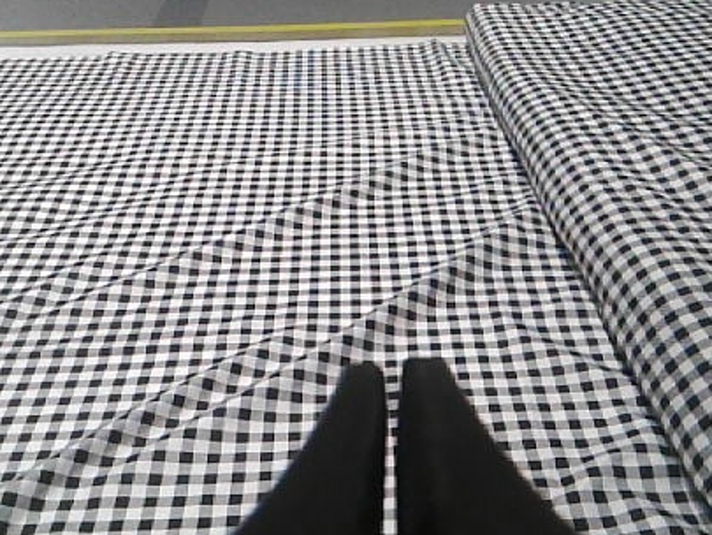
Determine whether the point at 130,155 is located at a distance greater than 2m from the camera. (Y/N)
N.

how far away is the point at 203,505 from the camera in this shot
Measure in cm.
66.2cm.

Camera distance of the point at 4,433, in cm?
73.3cm.

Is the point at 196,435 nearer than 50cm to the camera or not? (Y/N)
N.

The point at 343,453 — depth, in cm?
9.2cm.

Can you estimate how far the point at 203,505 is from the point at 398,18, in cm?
265.8cm.

